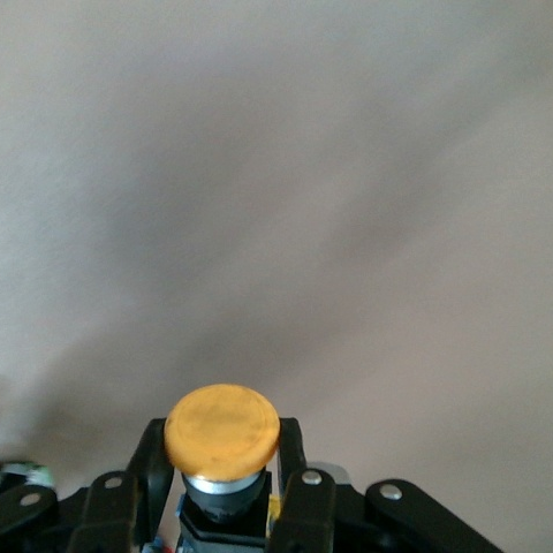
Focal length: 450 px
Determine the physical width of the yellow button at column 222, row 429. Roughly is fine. 4 centimeters
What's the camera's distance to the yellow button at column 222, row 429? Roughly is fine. 14 centimeters
